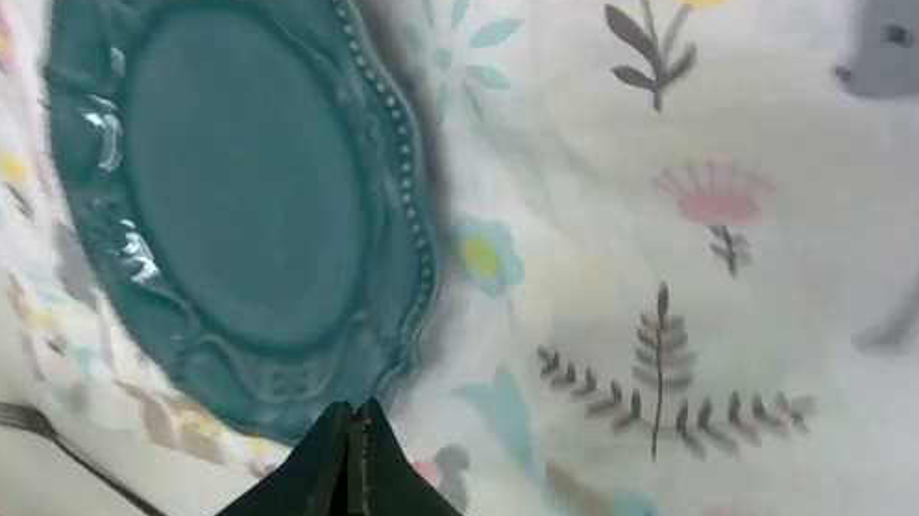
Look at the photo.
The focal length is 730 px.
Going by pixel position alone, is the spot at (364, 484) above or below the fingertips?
The spot at (364, 484) appears below the fingertips in the photo.
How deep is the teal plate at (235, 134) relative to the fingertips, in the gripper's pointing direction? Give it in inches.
Roughly 5.6 in ahead of the tips.
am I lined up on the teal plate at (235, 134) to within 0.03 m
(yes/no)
No
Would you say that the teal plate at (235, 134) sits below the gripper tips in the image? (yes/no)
No.
